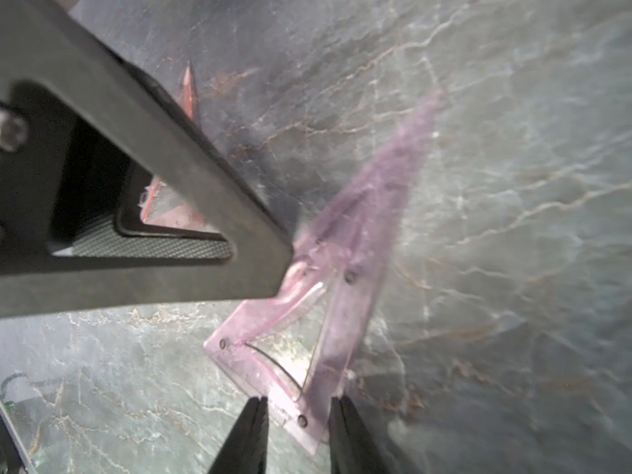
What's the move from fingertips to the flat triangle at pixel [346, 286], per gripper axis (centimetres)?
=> 1.7 cm right, 3.4 cm up, 2.1 cm forward
